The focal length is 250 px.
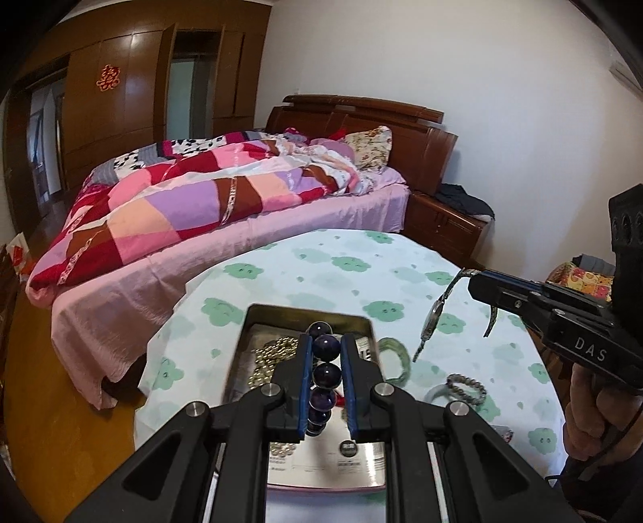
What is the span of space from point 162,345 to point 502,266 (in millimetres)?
1992

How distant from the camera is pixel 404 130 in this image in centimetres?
148.7

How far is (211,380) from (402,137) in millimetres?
1818

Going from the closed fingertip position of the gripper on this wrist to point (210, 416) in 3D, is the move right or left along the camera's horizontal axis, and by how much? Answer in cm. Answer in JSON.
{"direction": "left", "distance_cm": 3.7}

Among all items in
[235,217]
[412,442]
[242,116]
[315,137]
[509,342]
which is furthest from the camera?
[242,116]

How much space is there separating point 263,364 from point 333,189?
42.81 inches

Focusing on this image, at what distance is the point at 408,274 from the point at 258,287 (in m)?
0.273

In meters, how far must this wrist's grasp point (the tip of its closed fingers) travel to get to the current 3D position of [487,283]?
0.111

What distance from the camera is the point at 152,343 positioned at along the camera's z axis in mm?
294

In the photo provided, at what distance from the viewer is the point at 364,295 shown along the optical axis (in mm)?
394

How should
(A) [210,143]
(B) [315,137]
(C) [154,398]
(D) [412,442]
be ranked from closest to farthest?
(D) [412,442] → (C) [154,398] → (A) [210,143] → (B) [315,137]

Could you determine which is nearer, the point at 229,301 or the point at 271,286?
the point at 229,301

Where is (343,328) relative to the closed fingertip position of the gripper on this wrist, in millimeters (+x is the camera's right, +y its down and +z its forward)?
(25, 31, 182)

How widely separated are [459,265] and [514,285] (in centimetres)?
148.0

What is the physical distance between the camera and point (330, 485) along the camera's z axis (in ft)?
0.535

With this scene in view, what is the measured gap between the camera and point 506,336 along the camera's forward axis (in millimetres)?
337

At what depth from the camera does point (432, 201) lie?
56.74 inches

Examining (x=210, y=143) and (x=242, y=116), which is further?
(x=242, y=116)

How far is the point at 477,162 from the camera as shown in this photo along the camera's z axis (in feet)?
4.491

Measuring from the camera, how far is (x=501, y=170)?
49.75 inches

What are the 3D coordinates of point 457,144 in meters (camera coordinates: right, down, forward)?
(0.967, -0.965, 1.416)

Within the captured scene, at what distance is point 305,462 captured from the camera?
18.1 centimetres

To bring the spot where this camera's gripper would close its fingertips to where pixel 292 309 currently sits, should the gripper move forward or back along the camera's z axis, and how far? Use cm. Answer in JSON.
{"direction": "forward", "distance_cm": 16.0}

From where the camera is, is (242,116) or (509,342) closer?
(509,342)

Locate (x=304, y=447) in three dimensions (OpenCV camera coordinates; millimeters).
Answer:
(-19, 160, 194)

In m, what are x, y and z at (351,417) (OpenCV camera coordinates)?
(0.009, 0.046, 0.072)

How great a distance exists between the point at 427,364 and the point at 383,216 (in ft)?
3.969
